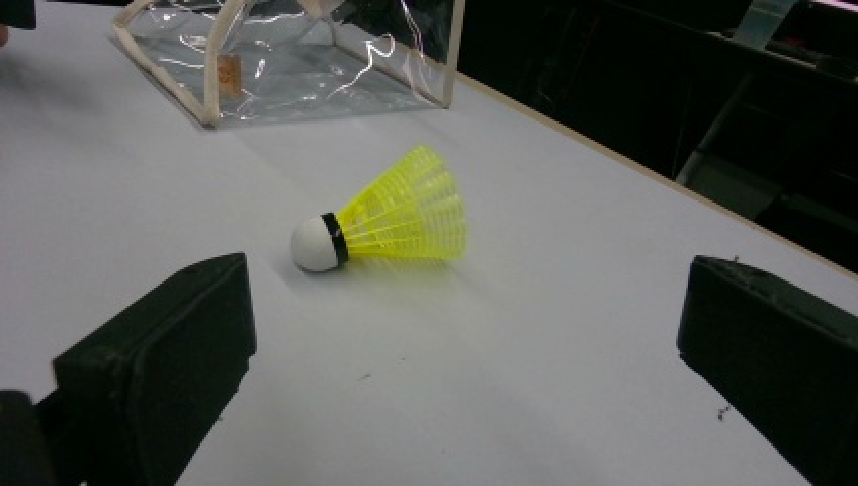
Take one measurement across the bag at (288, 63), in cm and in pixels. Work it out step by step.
Real span ~ 28.5 cm
Endpoints: (136, 63), (456, 63)
Span in pixels = 456 - 136 = 320 px
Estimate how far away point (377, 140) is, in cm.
36.3
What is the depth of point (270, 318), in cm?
19.2
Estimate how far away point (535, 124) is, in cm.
49.2
